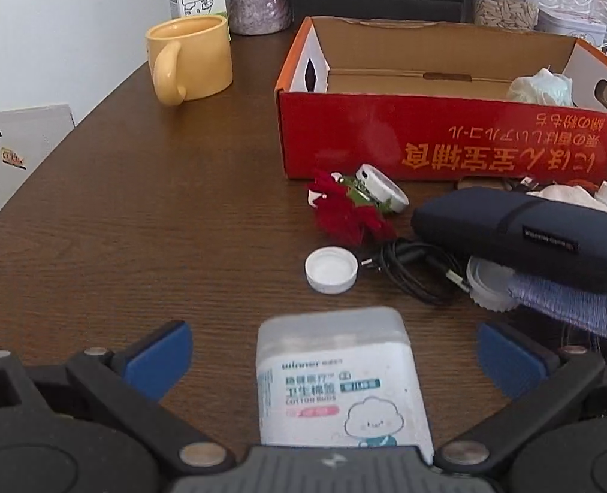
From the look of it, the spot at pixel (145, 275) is 27.4 cm from the camera.
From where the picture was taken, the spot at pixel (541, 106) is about 26.5 cm away.
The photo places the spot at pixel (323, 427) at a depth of 15.3 cm.
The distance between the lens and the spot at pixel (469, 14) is 60.6 cm.
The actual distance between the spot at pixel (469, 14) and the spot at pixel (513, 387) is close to 67.3 cm.
